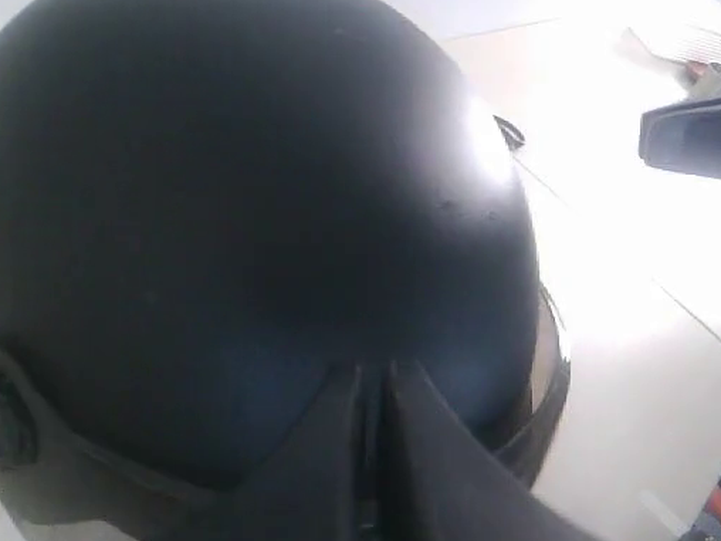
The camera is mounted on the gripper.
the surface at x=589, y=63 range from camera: 1318 mm
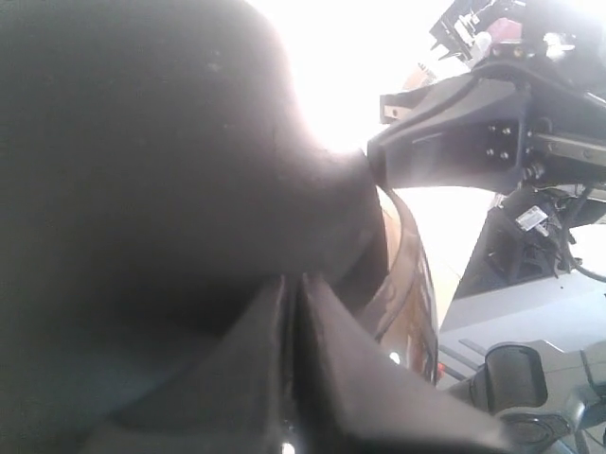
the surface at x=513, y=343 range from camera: 587 mm
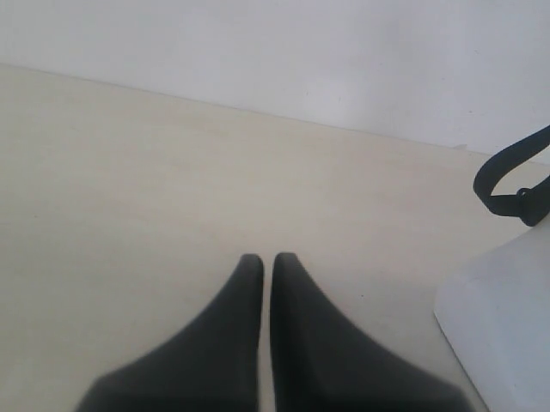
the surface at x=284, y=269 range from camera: 103 mm
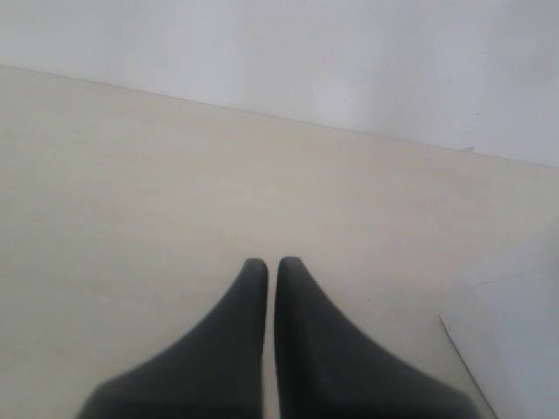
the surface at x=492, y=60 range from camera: 664 mm
